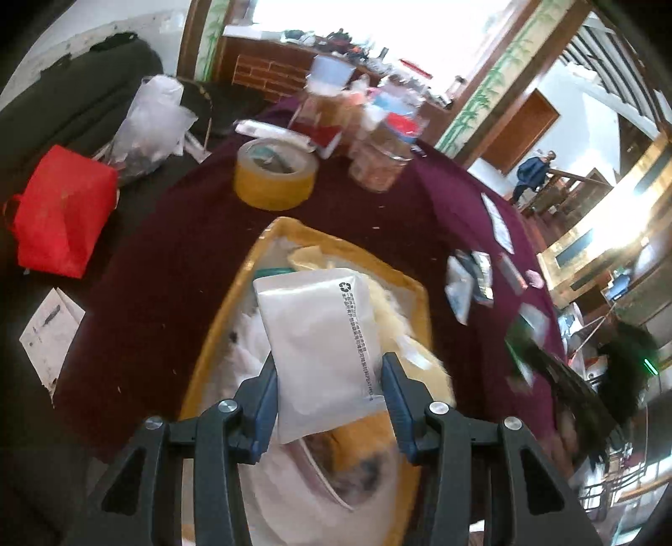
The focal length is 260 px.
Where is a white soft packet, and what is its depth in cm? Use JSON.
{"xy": [319, 336], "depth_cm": 11.1}
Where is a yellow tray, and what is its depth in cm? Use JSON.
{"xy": [336, 248], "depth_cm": 27.2}
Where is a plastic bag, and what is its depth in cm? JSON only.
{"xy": [147, 122], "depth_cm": 50.4}
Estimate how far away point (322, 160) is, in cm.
40.9
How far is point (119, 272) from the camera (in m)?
0.20
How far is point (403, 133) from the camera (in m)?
0.33
